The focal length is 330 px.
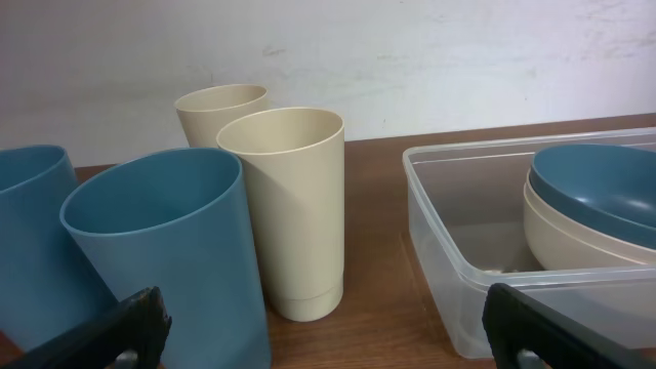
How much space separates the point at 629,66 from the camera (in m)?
0.61

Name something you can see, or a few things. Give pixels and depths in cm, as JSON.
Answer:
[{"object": "cream bowl", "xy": [574, 231], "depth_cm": 25.4}]

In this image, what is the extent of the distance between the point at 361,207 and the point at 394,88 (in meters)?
0.27

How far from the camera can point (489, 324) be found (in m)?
0.09

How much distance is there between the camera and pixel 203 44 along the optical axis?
0.53 metres

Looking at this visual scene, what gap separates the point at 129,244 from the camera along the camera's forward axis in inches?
5.66

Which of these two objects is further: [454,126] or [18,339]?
[454,126]

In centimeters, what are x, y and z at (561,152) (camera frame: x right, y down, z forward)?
(23.2, -3.4, 33.0)

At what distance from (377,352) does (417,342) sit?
0.03 metres

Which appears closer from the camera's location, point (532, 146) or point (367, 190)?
point (532, 146)

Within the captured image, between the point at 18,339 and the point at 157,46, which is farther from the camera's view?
the point at 157,46

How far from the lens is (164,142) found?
1.996 feet

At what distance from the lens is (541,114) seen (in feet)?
2.11

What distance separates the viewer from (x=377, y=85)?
590mm

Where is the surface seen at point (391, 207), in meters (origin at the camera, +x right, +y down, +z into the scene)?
(0.080, 0.028, 0.433)

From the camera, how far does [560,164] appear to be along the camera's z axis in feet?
1.09

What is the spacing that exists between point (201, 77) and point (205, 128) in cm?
31.4

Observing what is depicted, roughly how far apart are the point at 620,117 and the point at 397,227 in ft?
1.92
